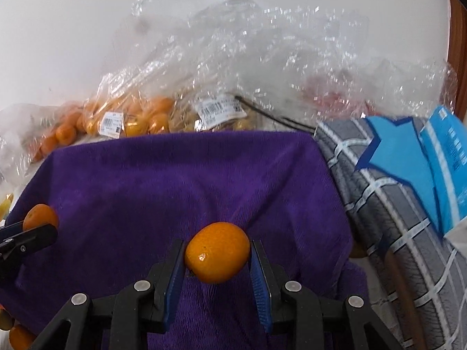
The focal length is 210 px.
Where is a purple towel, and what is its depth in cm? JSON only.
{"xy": [124, 197], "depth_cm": 19.9}
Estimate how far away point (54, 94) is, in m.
0.34
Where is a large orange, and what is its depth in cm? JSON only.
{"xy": [218, 252], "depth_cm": 10.0}
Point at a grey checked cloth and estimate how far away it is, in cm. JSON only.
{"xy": [372, 210], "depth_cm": 12.1}
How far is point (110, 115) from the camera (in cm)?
27.7
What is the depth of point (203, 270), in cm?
9.9
